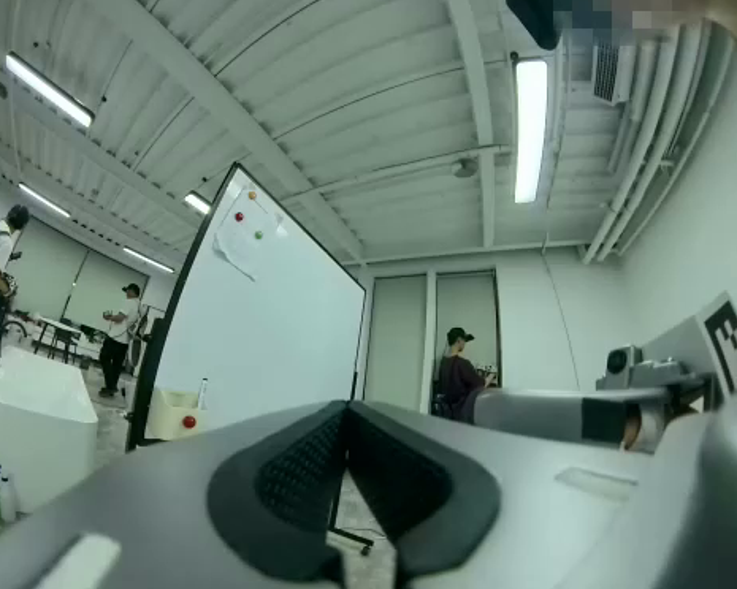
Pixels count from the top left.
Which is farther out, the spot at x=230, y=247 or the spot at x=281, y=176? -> spot at x=281, y=176
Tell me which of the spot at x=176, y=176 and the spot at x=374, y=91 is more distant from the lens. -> spot at x=176, y=176
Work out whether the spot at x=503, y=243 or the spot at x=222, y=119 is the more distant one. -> spot at x=503, y=243
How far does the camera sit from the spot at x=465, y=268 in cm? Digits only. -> 247
